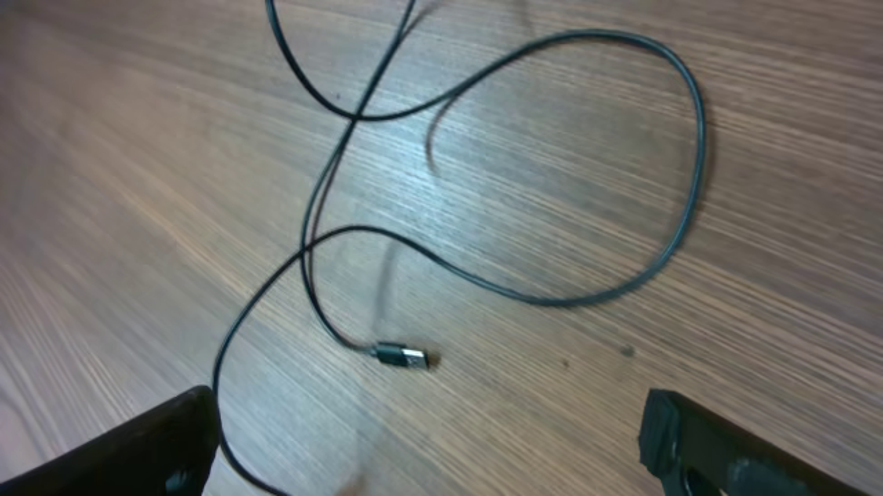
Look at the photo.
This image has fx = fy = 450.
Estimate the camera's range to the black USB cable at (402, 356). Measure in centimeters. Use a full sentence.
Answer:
The scene depth at the black USB cable at (402, 356) is 24.3 centimetres.
